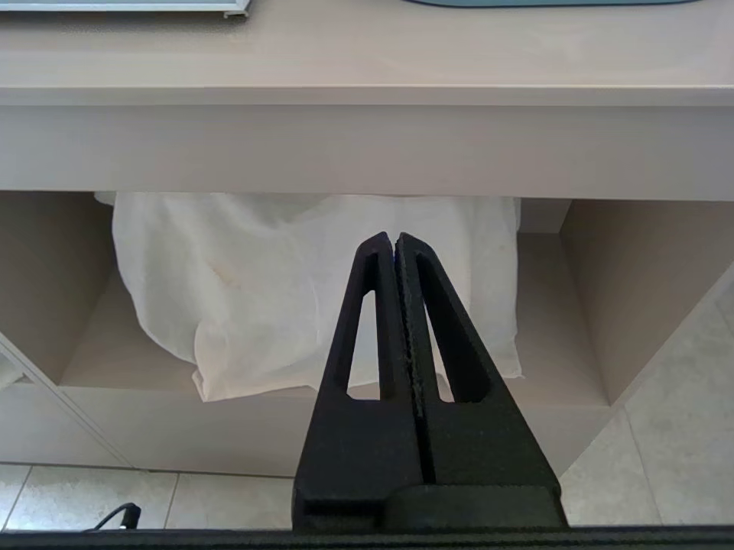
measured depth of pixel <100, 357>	76.5 centimetres
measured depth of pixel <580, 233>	82.9 centimetres
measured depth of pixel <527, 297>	83.4 centimetres
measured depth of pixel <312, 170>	39.6 centimetres
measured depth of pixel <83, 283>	79.9 centimetres
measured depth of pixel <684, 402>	113.7 centimetres
